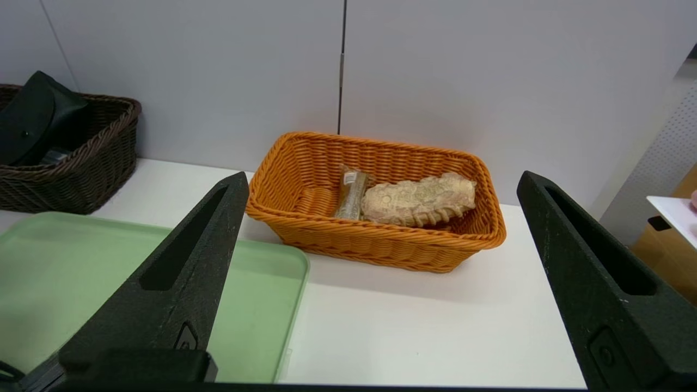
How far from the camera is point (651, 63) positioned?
0.419 m

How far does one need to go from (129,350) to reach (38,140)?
1.958ft

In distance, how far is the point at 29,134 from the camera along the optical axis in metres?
0.495

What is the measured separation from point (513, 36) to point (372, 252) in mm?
307

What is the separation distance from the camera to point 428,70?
0.455 m

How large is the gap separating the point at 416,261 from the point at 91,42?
53.3 cm

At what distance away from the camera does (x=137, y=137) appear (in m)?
0.581

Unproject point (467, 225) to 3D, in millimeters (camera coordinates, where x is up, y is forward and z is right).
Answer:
(-33, 454, 148)

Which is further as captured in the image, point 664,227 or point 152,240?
point 664,227

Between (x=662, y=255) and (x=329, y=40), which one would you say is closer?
(x=329, y=40)

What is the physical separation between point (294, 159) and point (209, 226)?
441 millimetres

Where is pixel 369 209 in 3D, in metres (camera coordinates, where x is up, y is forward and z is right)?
(-0.013, 0.462, 0.023)

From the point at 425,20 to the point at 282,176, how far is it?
26.7cm

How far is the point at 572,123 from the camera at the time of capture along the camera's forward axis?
0.477m

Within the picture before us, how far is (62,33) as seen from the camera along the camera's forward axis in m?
0.487

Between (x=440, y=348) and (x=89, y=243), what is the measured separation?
1.452 ft

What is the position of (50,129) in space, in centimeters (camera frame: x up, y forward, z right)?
(10.0, 49.7, -42.6)

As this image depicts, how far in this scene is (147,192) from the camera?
539 mm

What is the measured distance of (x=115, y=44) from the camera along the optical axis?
48.8cm

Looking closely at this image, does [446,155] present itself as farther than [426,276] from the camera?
Yes

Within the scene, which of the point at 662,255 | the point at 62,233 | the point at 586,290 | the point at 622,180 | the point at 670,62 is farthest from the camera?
the point at 662,255

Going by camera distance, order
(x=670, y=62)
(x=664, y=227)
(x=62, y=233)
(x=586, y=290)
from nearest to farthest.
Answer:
(x=586, y=290), (x=670, y=62), (x=62, y=233), (x=664, y=227)

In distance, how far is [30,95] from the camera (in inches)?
19.93
